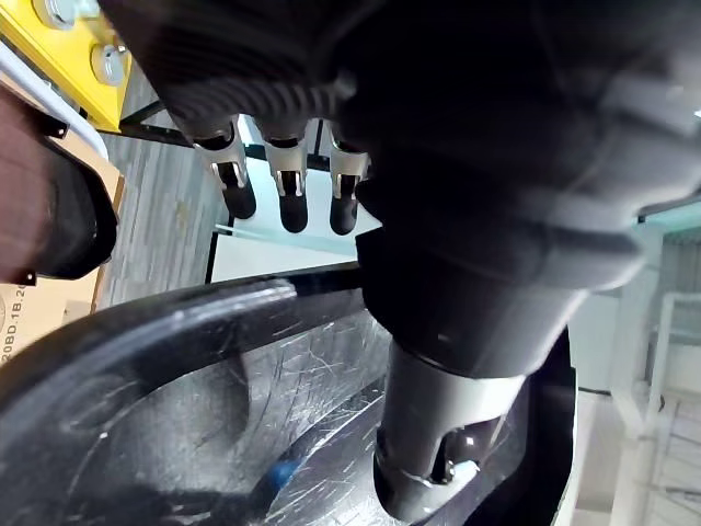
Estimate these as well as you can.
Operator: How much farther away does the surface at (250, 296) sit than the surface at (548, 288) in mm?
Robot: From the viewpoint, the surface at (250, 296) is farther than the surface at (548, 288) by approximately 25 millimetres.
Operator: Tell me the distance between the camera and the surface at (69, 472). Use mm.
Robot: Relative to the camera, the surface at (69, 472) sits at a depth of 63 millimetres.
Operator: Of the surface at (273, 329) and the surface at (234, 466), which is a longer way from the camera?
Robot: Ranking the surface at (273, 329) and the surface at (234, 466) by depth, the farther comes out as the surface at (234, 466).
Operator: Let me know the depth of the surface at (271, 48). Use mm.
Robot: The surface at (271, 48) has a depth from the camera of 73 millimetres.
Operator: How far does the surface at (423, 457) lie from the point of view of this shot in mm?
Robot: The camera is separated from the surface at (423, 457) by 88 millimetres.
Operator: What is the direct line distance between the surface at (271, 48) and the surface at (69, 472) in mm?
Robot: As the crow flies, the surface at (271, 48) to the surface at (69, 472) is 95 millimetres.
